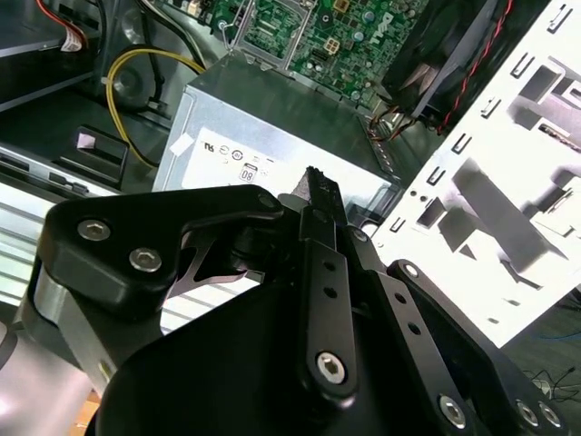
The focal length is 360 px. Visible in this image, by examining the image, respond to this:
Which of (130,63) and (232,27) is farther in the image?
(130,63)

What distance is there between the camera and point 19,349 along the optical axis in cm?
39.8

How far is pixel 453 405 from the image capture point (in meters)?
0.07

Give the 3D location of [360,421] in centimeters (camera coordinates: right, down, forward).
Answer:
(1.3, 3.7, 6.5)

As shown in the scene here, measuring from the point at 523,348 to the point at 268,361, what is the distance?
2.20m

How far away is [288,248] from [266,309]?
0.03 metres

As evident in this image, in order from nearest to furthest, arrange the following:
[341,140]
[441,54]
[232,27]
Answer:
[441,54], [341,140], [232,27]

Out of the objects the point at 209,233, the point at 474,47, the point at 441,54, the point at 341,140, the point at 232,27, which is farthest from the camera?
the point at 232,27

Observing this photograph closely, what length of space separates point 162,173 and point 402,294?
175 mm

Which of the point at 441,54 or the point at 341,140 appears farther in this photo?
the point at 341,140

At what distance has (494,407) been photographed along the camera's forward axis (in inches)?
3.10

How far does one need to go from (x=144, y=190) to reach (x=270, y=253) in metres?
0.16

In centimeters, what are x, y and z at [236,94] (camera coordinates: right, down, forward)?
(-3.3, -7.5, 22.2)

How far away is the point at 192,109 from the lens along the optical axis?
0.663 feet

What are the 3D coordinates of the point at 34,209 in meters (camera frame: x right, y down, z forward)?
(-0.163, -0.004, 0.227)

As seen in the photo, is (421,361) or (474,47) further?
(474,47)

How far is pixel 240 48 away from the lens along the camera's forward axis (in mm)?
291

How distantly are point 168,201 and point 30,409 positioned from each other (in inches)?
16.58

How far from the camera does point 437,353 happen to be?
78 millimetres

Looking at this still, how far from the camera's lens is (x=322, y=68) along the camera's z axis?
319 mm

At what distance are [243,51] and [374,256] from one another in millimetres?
243

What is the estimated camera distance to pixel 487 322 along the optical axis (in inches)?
20.05

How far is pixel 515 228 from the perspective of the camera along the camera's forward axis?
0.994ft
